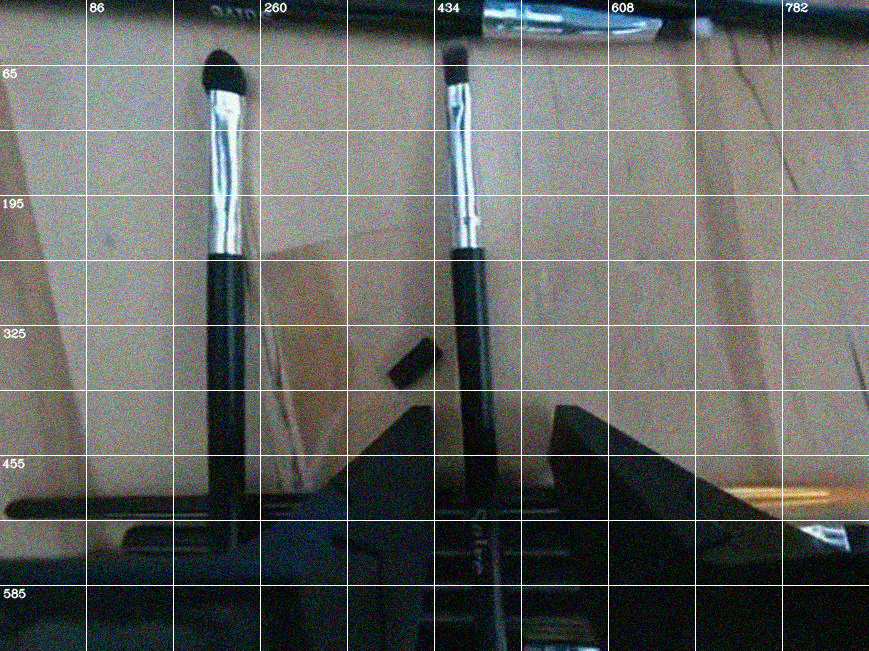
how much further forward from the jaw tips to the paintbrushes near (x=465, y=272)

0.2 inches

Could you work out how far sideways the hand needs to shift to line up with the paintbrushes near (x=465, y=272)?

0.3 inches to the left

